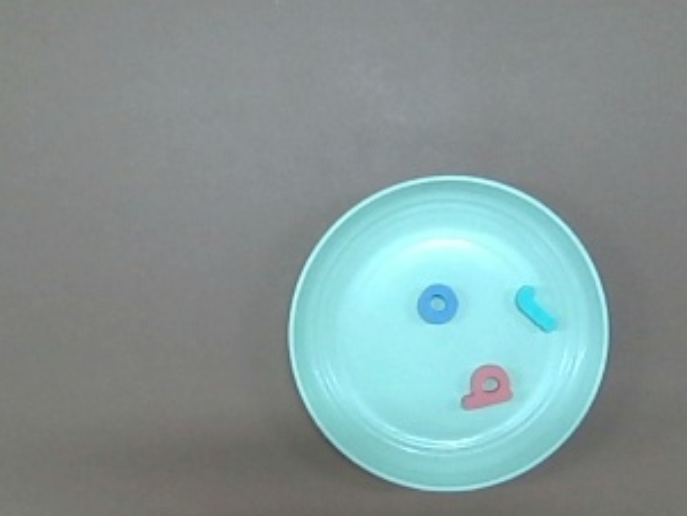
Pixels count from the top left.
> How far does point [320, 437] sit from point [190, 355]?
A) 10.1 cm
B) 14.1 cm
A
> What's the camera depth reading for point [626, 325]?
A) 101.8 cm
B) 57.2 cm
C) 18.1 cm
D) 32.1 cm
B
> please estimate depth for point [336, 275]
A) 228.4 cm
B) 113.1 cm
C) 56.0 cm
C
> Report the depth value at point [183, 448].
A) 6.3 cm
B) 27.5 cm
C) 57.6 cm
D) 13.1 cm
C
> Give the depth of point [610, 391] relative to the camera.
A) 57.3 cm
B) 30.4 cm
A
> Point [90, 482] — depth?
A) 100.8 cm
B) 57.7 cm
B
